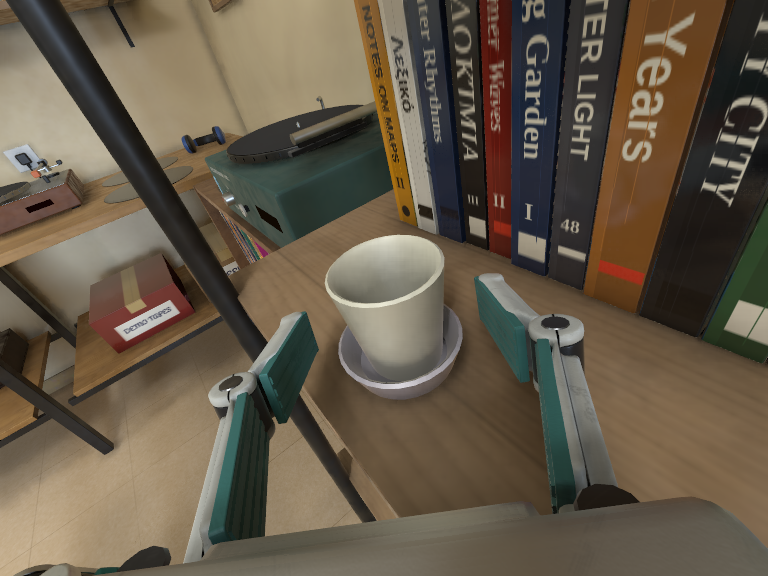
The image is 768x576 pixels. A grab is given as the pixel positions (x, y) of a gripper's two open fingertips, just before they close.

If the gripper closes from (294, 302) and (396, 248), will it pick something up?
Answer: No

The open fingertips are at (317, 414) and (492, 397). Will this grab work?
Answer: No

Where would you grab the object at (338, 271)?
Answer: [[322, 334], [469, 295]]

